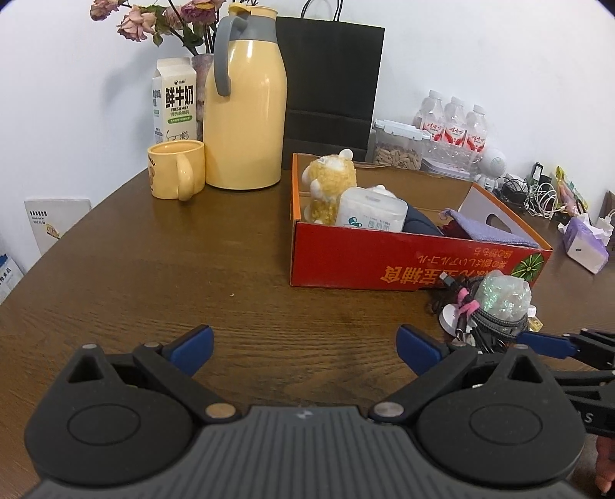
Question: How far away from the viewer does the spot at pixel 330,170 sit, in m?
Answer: 0.293 m

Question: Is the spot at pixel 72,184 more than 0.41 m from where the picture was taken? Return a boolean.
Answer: True

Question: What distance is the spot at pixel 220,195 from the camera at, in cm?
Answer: 43.8 cm

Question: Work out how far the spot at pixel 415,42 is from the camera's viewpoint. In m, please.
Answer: 0.500 m

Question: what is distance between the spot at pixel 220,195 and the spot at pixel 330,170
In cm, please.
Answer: 21.7 cm

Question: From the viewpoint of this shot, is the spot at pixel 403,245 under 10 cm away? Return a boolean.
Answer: False

